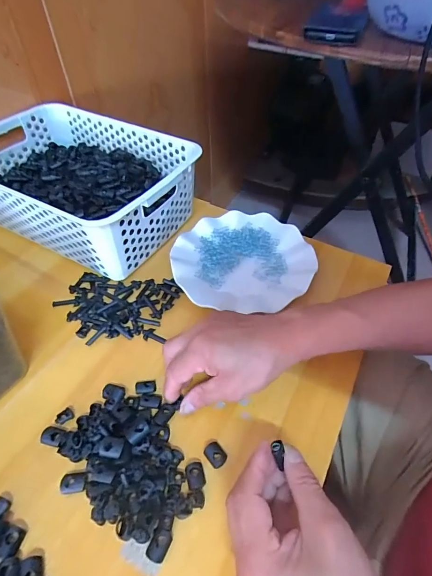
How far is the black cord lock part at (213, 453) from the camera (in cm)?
32.2
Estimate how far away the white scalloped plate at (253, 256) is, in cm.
48.5
